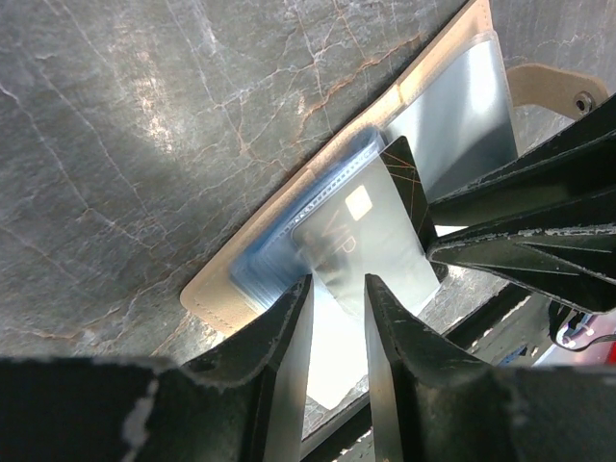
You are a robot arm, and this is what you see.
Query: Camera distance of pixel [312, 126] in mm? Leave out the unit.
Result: 135
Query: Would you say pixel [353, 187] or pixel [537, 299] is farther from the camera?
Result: pixel [537, 299]
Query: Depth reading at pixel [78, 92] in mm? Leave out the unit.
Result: 95
